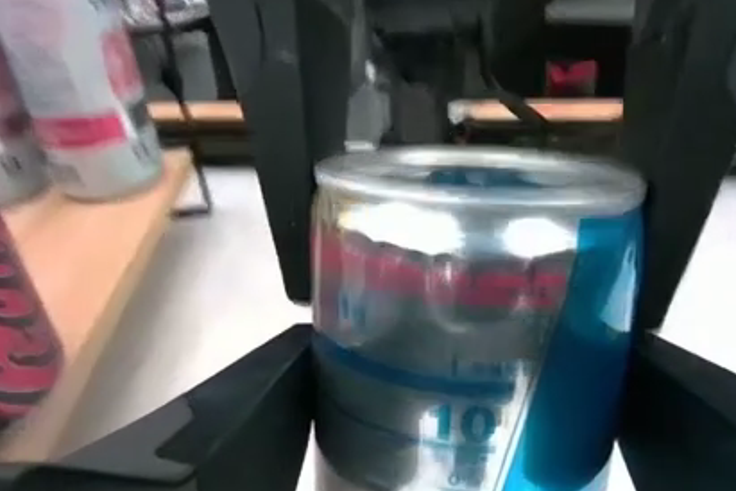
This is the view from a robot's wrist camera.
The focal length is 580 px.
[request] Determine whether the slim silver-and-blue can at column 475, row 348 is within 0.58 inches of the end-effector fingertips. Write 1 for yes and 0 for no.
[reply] 0
